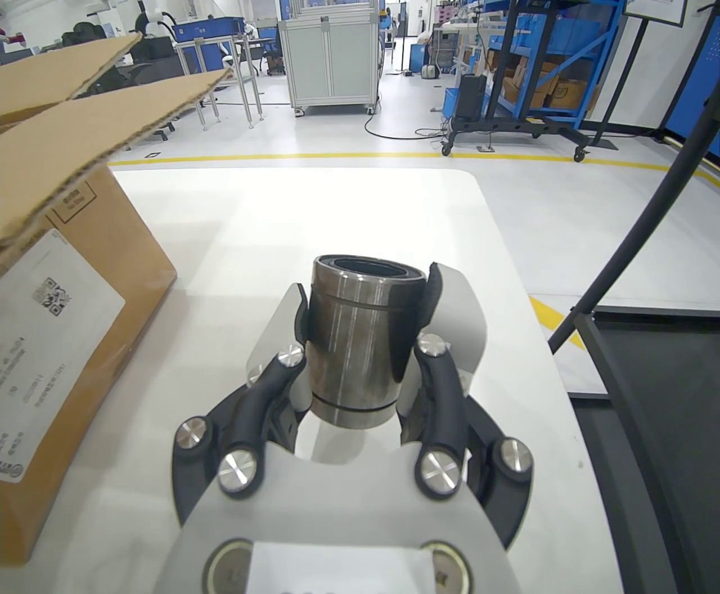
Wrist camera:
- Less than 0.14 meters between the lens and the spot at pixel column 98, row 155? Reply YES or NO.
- YES.
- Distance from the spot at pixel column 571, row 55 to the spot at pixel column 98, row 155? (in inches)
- 135.5 inches.
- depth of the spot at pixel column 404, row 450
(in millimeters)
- 63 millimeters.
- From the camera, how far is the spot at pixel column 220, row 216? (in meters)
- 0.348 meters.
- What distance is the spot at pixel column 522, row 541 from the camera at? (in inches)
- 5.1 inches.
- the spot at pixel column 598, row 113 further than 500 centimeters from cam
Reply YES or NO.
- NO.
